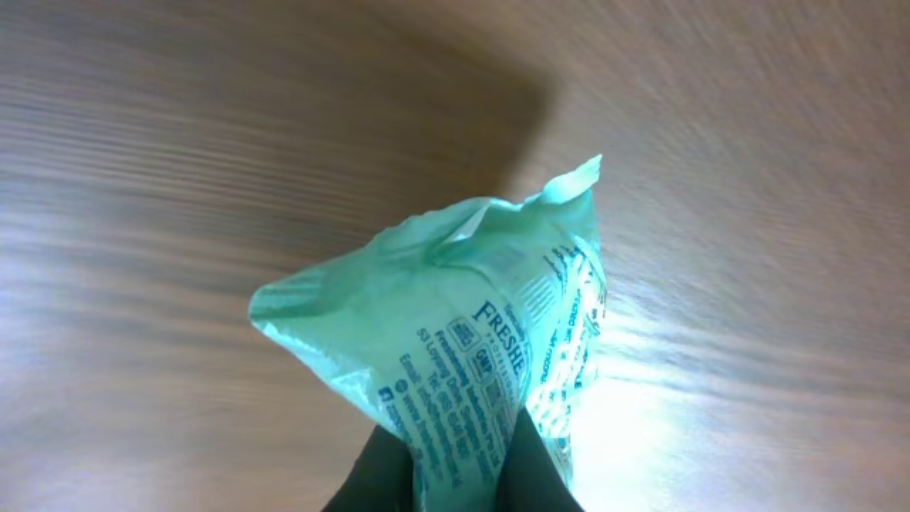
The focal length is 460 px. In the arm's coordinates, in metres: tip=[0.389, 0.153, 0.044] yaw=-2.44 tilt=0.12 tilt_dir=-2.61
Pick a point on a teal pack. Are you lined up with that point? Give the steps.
Teal pack: at (441, 322)
Where the gripper would land: (431, 294)
Error right in the picture ≈ -0.002 m
Error up in the picture ≈ 0.033 m, ignoring height (the point only appears below the landing spot because of the viewpoint)
Picture right, in the arm's axes = (cos(yaw), sin(yaw)) = (cos(-2.44), sin(-2.44)) = (-0.764, -0.645)
Picture up, in the arm's axes = (-sin(yaw), cos(yaw)) = (0.645, -0.764)
Move = error right · picture right + error up · picture up = -0.002 · (-0.764, -0.645) + 0.033 · (0.645, -0.764) = (0.023, -0.024) m
New position = tip + move = (0.389, 0.153) + (0.023, -0.024) = (0.412, 0.129) m
Distance to move = √(0.023² + (-0.024)²) = 0.033 m
Lined up (within 0.02 m)? 0.033 ≥ 0.02, so no
